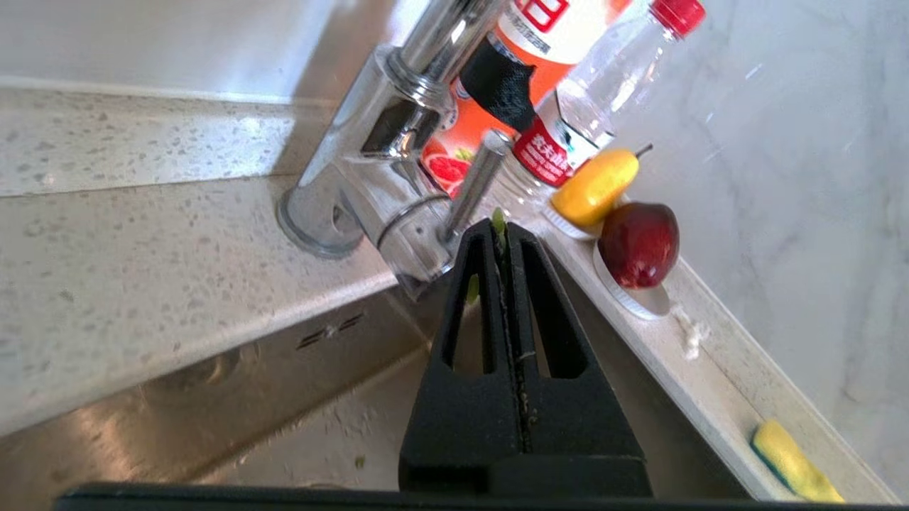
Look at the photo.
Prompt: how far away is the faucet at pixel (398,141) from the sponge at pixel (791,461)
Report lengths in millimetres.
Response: 474 millimetres.

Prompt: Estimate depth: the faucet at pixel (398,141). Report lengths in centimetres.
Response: 21.8 centimetres.

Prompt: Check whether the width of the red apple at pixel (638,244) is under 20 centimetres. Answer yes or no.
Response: Yes.

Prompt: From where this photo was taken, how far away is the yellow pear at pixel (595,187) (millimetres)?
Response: 478 millimetres.

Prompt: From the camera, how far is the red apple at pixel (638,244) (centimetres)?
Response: 45.1 centimetres.

